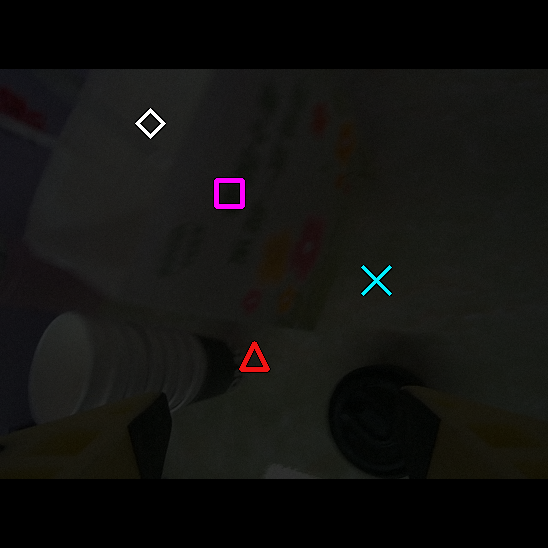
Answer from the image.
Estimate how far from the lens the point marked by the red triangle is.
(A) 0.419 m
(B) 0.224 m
A
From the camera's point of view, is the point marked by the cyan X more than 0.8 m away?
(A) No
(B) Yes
A
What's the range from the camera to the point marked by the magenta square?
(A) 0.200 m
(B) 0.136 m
A
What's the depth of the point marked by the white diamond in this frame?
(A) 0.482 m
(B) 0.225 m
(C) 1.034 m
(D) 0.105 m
B
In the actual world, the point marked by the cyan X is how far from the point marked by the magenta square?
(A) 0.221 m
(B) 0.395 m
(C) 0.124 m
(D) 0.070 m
A
